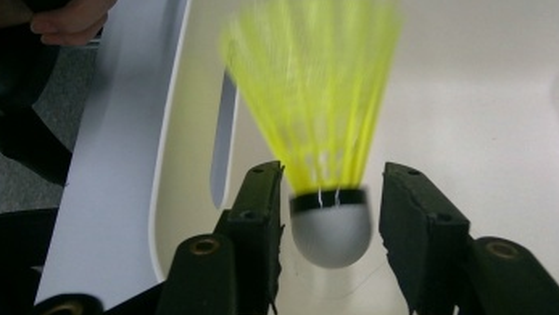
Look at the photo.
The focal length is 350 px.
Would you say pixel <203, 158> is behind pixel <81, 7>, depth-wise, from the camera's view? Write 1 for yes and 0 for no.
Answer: 0
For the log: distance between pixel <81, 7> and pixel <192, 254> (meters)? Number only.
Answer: 0.215
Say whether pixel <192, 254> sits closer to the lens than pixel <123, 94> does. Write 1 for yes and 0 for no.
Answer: 1
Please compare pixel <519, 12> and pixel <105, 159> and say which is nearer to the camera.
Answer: pixel <519, 12>
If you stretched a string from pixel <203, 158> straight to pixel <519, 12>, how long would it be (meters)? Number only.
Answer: 0.212
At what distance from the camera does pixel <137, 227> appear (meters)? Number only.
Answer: 0.258
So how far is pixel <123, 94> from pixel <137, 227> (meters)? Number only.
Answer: 0.117
